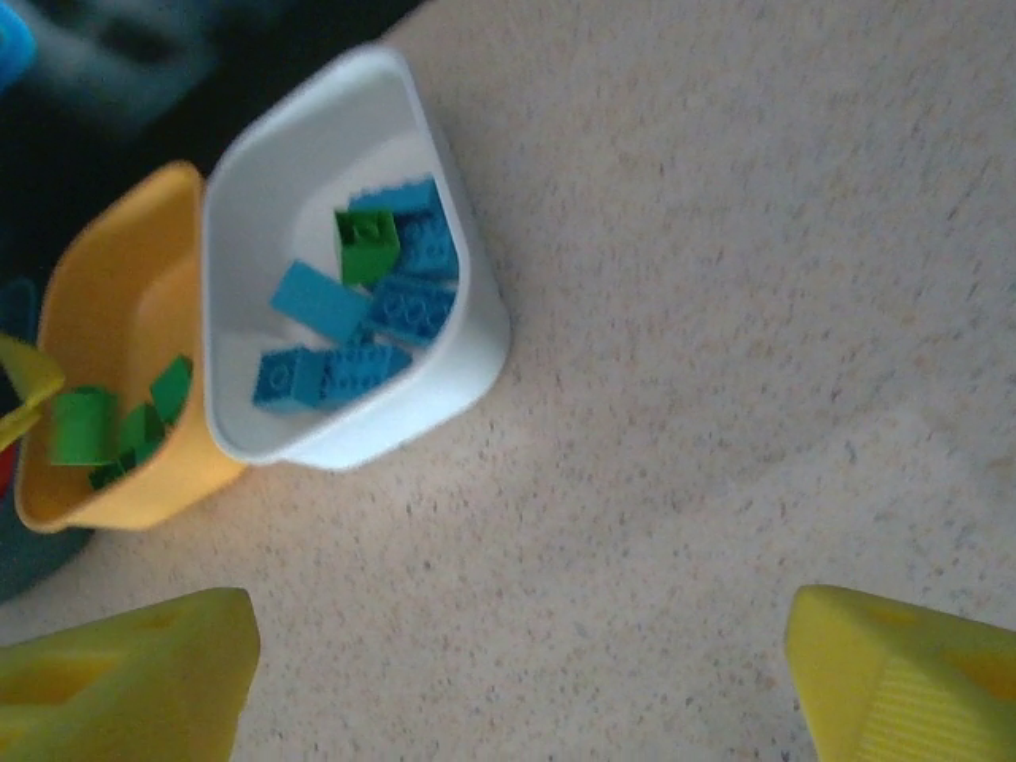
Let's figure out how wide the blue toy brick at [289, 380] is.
3.5 cm
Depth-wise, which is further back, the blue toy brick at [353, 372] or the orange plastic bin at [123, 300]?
the orange plastic bin
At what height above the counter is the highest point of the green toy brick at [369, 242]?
4.3 cm
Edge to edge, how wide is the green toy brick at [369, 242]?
3.4 cm
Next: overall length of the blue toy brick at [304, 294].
4.8 cm
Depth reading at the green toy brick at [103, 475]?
40.4 cm
